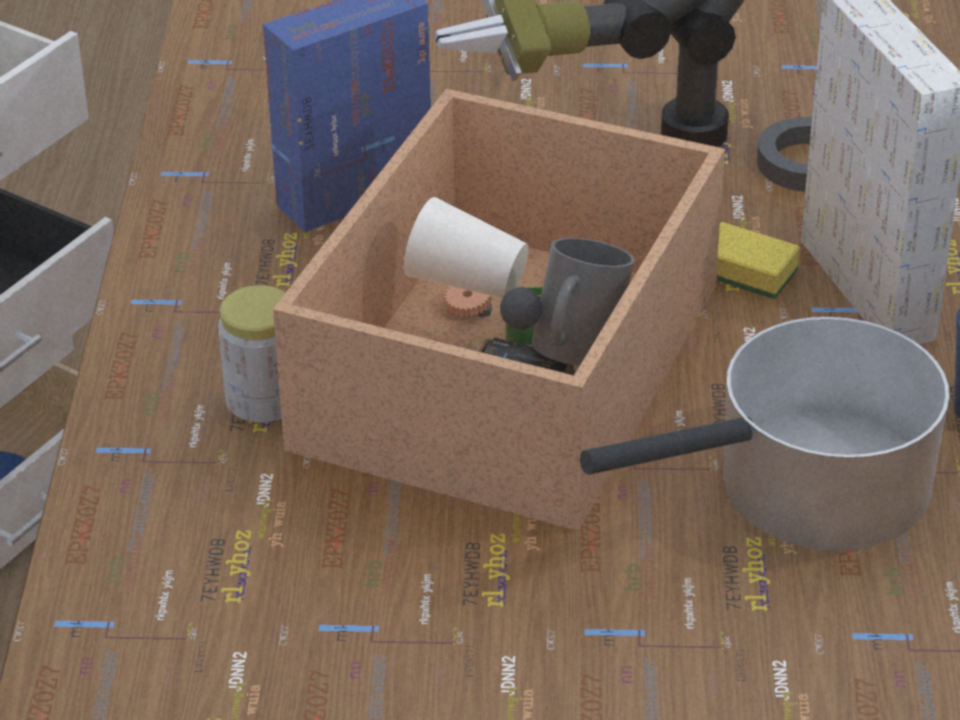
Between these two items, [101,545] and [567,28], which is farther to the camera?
[567,28]

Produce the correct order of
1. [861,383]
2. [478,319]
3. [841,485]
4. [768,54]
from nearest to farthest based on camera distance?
[841,485]
[861,383]
[478,319]
[768,54]

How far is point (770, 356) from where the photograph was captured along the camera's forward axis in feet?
7.445

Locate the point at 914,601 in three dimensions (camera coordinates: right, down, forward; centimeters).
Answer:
(38.4, 21.3, 213.1)

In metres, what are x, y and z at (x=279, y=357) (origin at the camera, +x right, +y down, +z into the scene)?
(-0.185, -0.002, 2.225)

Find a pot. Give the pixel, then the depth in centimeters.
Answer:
[824, 411], 232.8 centimeters

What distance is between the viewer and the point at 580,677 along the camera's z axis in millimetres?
2063

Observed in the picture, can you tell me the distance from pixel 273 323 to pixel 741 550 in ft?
1.586

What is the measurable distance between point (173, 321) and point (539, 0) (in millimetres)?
742

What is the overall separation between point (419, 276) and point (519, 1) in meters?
0.370

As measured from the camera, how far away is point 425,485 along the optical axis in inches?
88.57

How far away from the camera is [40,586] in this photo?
84.87 inches

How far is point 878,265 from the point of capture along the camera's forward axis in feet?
7.822

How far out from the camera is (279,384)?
7.369 ft

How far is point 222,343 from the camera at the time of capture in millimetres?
2286

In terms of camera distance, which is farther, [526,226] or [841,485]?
[526,226]

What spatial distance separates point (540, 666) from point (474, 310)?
0.485 metres

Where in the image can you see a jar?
(250,353)

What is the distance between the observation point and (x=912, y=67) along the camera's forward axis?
2.251 meters
